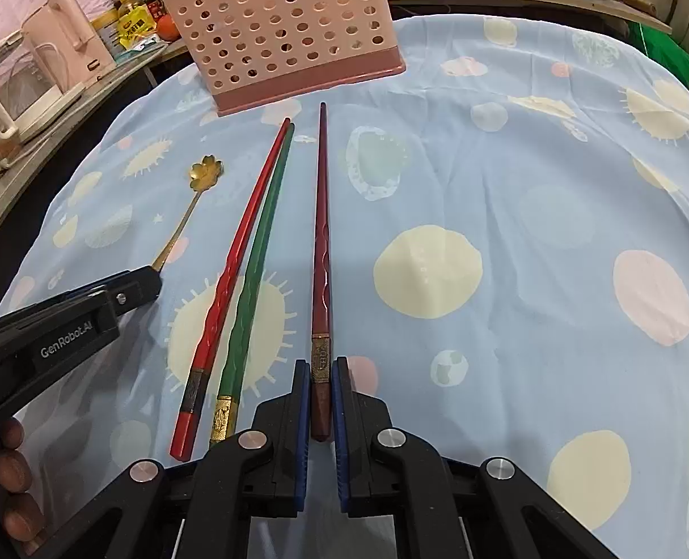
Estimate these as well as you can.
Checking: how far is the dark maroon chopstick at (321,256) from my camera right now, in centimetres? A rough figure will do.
16
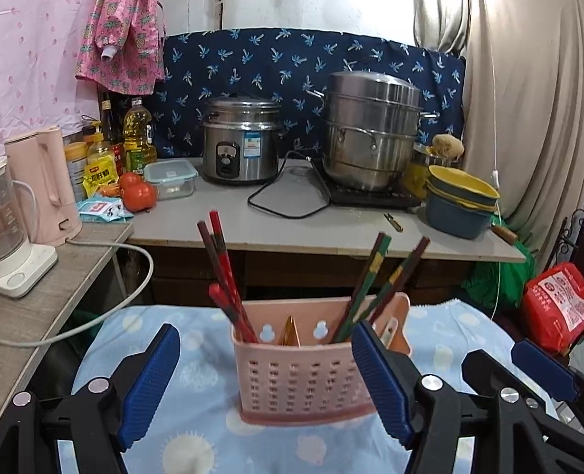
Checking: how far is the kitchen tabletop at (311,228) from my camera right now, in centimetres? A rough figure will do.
67
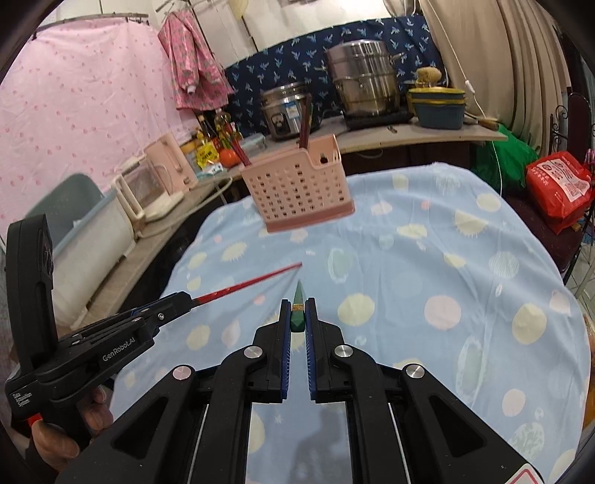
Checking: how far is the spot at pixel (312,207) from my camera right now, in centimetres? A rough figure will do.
43
